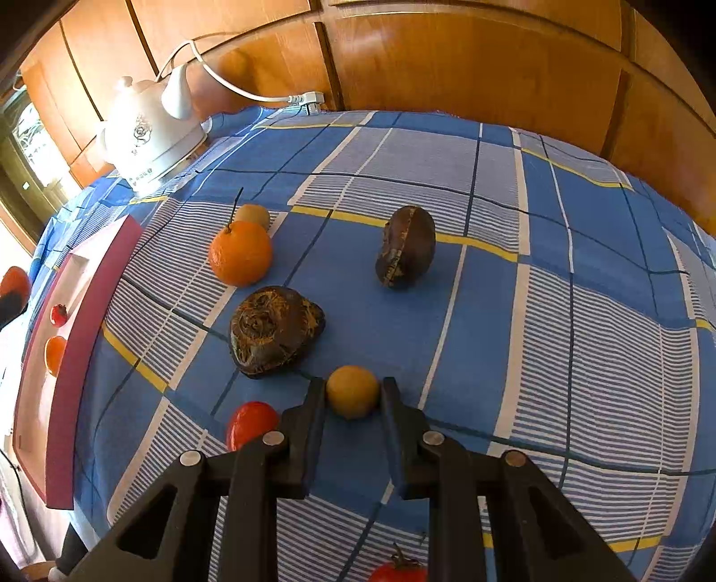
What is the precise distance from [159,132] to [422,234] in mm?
369

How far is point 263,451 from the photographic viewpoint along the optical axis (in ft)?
0.230

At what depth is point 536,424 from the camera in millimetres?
99

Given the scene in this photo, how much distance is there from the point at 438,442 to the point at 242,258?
134mm

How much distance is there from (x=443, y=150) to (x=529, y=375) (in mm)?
205

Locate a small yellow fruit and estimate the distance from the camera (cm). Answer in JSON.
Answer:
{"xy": [352, 391], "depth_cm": 10.8}

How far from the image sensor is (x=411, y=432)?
0.083 meters

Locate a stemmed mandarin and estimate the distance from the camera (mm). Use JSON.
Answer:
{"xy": [240, 252], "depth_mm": 145}

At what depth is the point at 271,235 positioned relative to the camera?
0.185m

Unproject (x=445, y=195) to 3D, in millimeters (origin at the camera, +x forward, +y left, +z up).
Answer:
(179, -68, 85)

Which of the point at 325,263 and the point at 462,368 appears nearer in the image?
the point at 462,368

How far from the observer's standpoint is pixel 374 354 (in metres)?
0.132

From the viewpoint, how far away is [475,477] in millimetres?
65

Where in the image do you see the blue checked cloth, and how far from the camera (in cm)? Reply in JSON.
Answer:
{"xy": [537, 314], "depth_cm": 12.6}

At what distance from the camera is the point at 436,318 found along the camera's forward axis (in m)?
0.136

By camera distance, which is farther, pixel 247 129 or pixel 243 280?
pixel 247 129

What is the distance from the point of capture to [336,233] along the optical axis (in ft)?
0.578

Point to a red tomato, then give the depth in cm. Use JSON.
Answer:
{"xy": [250, 423], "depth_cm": 10.2}

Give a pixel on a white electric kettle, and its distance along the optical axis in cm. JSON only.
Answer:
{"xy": [147, 139], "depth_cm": 23.1}

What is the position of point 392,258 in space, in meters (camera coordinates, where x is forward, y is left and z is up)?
(0.124, -0.018, 0.025)

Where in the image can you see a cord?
(258, 98)

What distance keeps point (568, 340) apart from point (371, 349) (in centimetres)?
11.0
